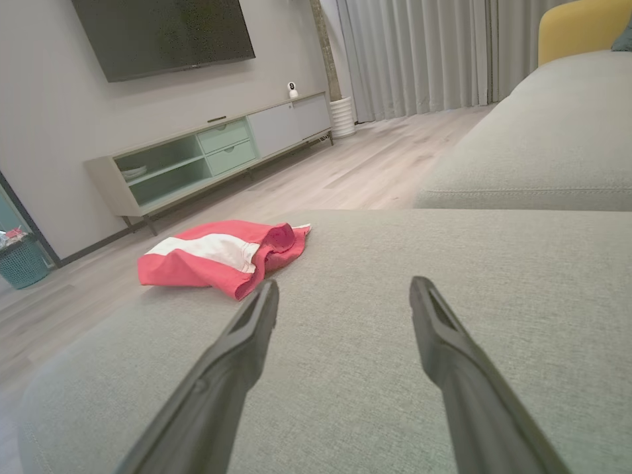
What's the depth of the low cabinet near (213, 153) in this frame? No need to be exact. Answer: 2.3 m
What's the camera depth reading for the spot at (50, 87)? No need to be exact. Answer: 1.9 m
Would you say the red garment near (224, 256) lies more than 0.2 m from where the camera is? (yes/no) Answer: Yes
What is the true 3D distance from the red garment near (224, 256) to the spot at (615, 402)? No need to be exact. Answer: 0.4 m
camera to the spot at (38, 236) distance pls
No need to be exact. Answer: 1.9 m
At what distance from the camera does the spot at (514, 372) appear? No need to be exact. Answer: 0.2 m
how far between the spot at (578, 397) and the low cabinet near (213, 153)
No need to be exact. Answer: 2.4 m
Of the spot at (372, 57) and the spot at (151, 75), which lies nearer to the camera? Answer: The spot at (151, 75)
